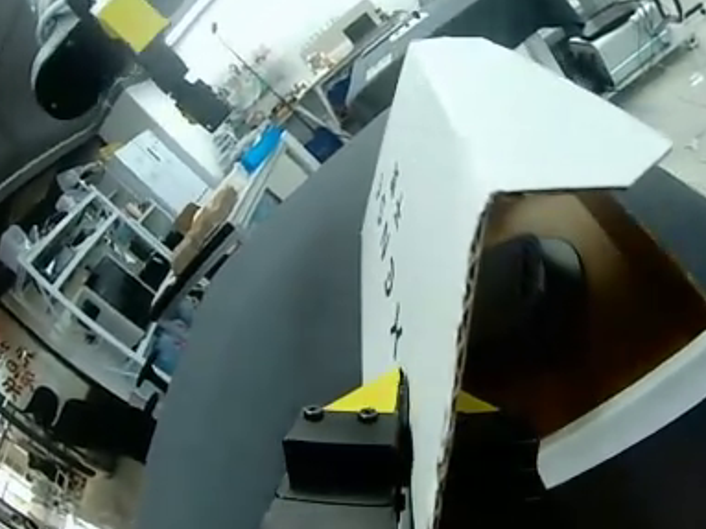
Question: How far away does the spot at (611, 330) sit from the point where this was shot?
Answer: Approximately 14.3 centimeters

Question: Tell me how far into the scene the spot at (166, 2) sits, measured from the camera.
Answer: Approximately 348.3 centimeters

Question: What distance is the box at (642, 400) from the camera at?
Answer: Approximately 10.0 centimeters

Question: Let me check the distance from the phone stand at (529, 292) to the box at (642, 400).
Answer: Approximately 9.4 centimeters

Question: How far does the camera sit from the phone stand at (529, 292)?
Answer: Approximately 18.7 centimeters

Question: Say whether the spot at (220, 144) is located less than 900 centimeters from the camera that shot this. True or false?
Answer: True

